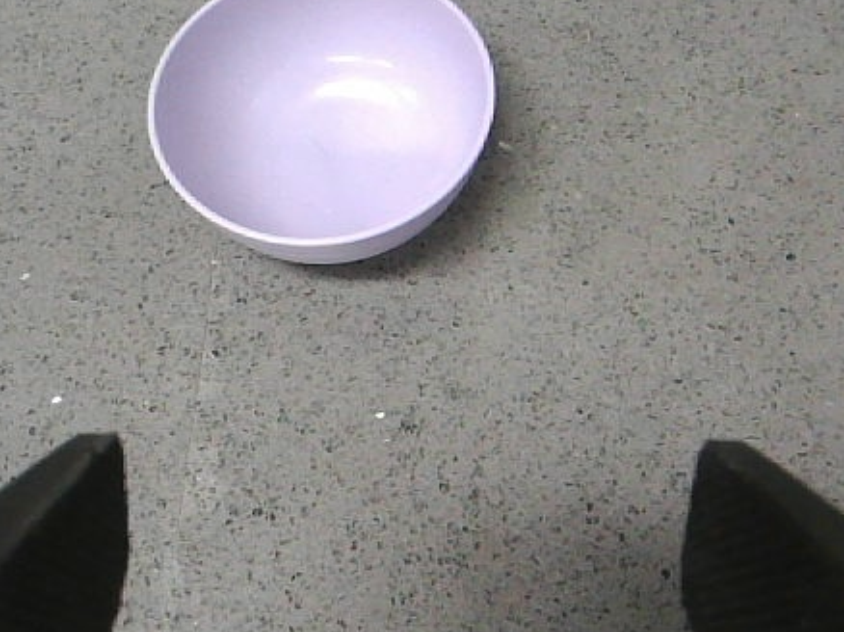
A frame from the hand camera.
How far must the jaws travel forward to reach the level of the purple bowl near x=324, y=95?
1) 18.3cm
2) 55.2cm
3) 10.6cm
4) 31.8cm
4
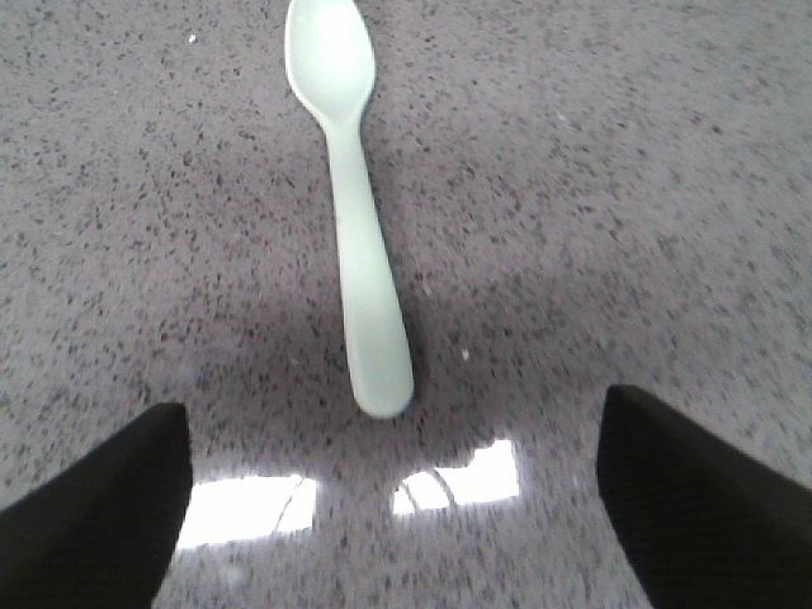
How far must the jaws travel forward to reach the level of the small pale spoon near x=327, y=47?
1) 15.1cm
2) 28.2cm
1
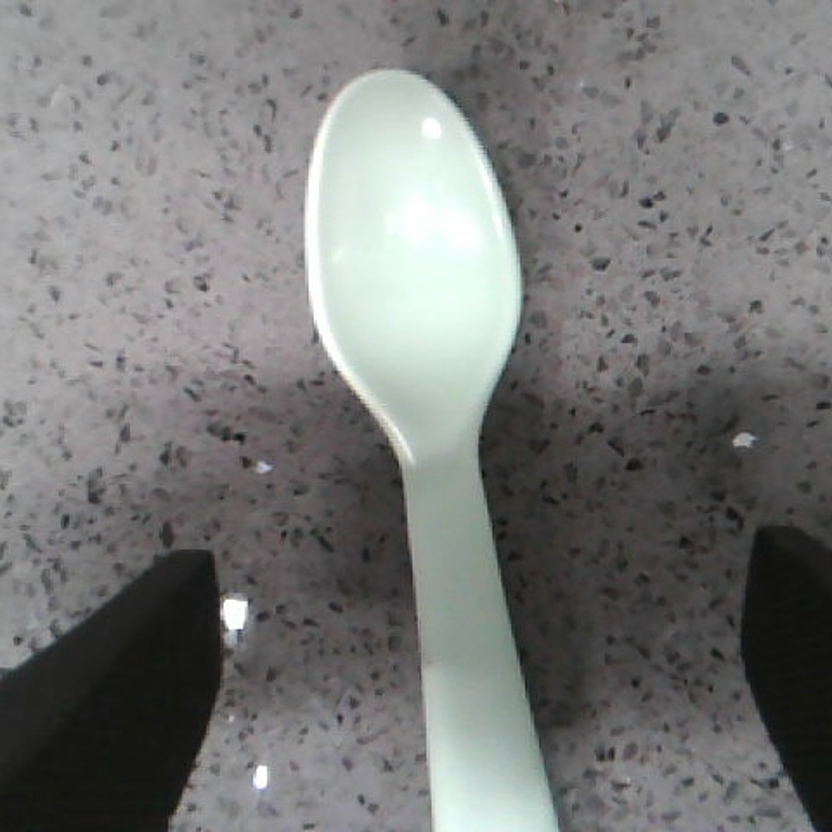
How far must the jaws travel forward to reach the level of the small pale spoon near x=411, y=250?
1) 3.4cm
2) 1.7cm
1
